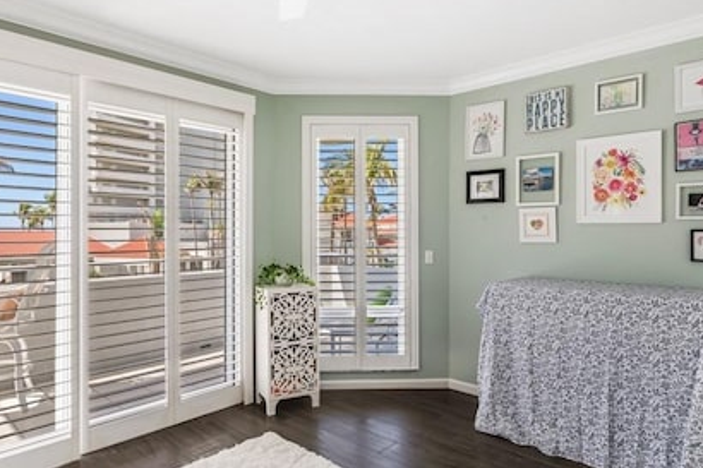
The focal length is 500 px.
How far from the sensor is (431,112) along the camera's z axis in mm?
4263

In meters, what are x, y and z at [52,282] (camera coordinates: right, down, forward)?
(-1.71, 0.27, 2.81)

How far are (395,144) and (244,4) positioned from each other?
1.91 meters

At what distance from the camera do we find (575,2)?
9.01ft

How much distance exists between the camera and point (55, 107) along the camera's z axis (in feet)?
9.16

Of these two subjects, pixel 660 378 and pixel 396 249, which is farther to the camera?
pixel 396 249

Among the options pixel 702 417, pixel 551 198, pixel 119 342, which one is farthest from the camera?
pixel 551 198

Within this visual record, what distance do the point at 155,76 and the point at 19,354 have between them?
72.4 inches

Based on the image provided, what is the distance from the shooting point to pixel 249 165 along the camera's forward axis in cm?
388

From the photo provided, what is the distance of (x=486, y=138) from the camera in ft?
13.3

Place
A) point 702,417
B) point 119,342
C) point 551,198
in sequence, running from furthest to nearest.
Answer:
point 551,198 → point 119,342 → point 702,417

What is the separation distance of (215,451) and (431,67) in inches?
121

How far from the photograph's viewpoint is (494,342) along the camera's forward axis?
11.1 feet

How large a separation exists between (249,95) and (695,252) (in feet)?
10.5

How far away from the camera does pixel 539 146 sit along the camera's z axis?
12.3ft

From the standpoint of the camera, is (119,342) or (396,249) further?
(396,249)

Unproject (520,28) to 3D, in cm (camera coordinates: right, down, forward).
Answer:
(104, -128, 311)

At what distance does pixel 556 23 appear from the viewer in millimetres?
3031

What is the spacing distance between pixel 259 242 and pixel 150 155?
1152 millimetres

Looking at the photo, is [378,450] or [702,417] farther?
[378,450]

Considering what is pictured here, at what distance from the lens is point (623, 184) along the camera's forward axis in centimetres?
337

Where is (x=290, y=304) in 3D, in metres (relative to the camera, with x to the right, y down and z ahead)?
(-0.46, 0.51, 3.76)

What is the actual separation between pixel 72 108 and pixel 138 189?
0.62 metres
